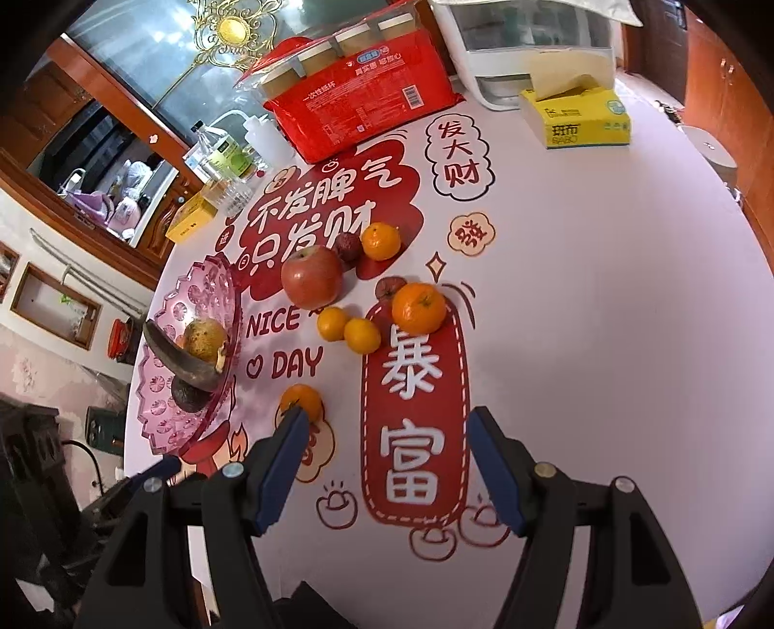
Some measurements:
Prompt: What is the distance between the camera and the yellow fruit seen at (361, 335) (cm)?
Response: 25.8

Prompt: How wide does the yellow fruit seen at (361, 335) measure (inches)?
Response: 1.3

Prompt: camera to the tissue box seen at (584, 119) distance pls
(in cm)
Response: 22.2

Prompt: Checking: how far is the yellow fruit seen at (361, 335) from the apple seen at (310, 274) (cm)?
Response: 8.2

